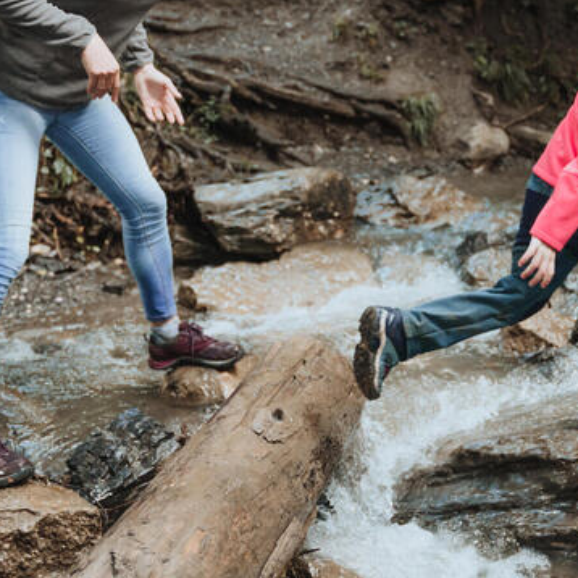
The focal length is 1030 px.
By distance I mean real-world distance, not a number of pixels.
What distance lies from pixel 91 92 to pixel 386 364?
3.74 feet

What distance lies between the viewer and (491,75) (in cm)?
825

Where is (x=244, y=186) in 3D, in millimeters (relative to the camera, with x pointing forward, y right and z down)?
(5503, -236, -545)

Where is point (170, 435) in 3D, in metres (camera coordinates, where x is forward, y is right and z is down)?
(3.41, -0.37, 0.46)

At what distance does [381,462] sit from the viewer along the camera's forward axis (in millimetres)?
3382

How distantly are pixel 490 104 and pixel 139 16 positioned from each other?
5.35m

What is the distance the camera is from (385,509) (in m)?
3.16

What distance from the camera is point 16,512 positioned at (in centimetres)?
295

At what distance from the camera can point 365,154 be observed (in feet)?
23.7

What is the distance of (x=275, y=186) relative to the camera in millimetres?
5522

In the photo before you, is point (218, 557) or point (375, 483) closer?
point (218, 557)

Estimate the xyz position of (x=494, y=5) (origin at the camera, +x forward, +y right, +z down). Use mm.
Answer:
(8656, 1783, -2448)

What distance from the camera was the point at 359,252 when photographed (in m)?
5.39

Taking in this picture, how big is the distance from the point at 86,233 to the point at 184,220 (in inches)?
20.8

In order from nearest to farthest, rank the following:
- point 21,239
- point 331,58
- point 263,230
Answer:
point 21,239 < point 263,230 < point 331,58

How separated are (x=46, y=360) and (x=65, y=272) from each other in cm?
105

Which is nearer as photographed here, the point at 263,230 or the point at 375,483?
the point at 375,483

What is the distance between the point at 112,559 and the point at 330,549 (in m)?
0.69

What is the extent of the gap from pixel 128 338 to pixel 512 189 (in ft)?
10.9

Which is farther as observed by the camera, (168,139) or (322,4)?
(322,4)

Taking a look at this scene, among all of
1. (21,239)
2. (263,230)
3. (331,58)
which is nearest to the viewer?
(21,239)

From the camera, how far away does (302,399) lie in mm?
3067

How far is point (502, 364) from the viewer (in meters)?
4.10
